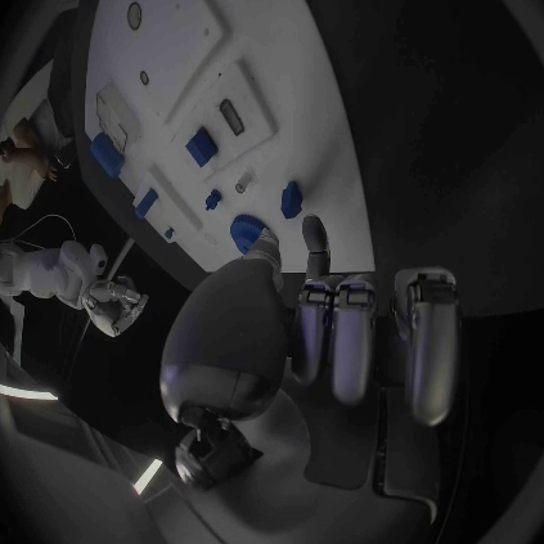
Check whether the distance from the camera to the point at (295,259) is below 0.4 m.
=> Yes
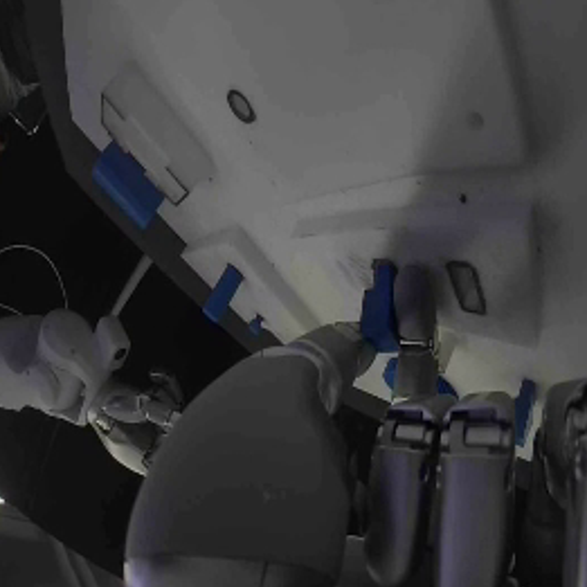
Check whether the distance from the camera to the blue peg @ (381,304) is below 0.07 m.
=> No
